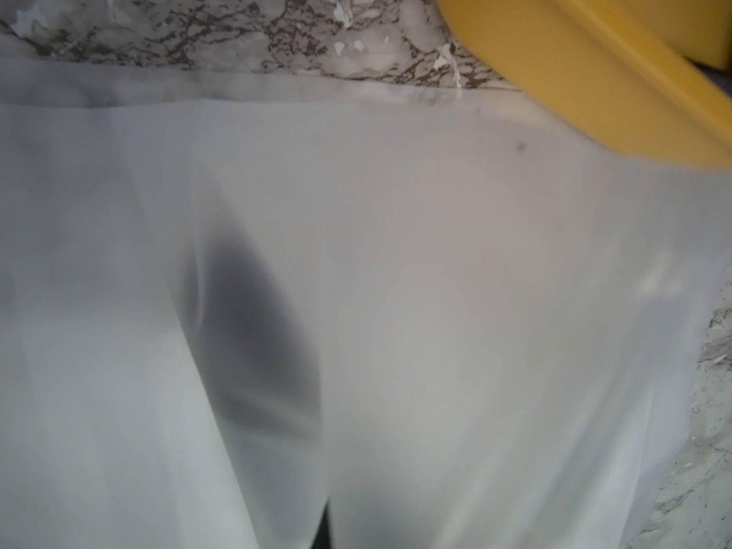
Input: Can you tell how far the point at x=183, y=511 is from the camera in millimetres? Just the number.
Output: 154
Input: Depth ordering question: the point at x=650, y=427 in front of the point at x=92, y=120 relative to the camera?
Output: No.
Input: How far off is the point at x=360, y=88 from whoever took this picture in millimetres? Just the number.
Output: 148
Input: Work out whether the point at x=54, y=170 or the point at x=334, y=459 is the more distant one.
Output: point at x=334, y=459
